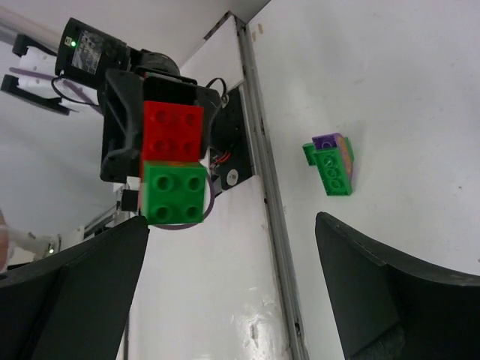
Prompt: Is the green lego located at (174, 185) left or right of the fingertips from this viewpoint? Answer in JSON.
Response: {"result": "left"}

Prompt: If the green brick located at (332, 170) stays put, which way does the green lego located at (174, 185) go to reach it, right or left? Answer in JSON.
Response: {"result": "right"}

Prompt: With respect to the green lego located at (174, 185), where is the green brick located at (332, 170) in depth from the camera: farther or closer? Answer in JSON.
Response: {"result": "farther"}

